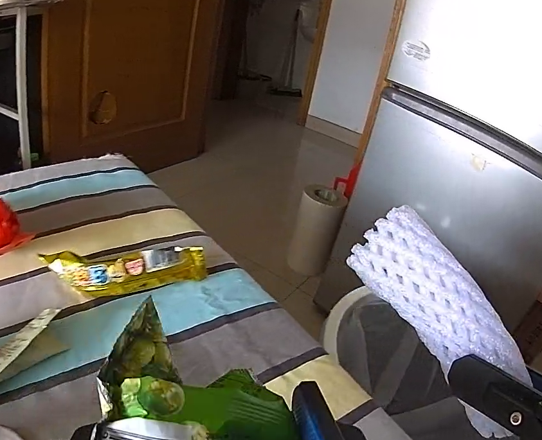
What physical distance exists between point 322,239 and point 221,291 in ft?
2.794

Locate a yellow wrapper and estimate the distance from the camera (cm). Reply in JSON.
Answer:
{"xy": [128, 272], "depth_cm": 24.6}

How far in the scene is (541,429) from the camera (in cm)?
9.0

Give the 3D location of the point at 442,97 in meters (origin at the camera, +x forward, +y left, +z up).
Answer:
(0.690, -0.333, 0.246)

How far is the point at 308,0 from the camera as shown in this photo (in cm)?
337.3

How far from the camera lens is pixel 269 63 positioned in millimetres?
3472

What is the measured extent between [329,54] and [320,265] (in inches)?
70.42

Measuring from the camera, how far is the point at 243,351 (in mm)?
237

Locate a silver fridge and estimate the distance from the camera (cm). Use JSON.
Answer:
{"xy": [501, 108], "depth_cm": 62.8}

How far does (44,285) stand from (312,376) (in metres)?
0.196

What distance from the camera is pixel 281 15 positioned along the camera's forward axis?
10.947 ft

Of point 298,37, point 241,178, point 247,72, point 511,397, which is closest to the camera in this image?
point 511,397

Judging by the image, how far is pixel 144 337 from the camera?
0.304 feet

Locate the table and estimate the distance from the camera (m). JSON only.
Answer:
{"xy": [109, 198], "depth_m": 0.366}

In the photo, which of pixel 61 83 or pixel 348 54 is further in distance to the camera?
pixel 348 54

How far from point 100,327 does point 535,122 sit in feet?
2.463

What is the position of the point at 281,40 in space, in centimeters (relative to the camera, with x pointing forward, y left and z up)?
(348.4, -14.0, 171.8)

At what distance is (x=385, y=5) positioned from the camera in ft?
6.907

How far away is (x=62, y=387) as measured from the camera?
181 millimetres
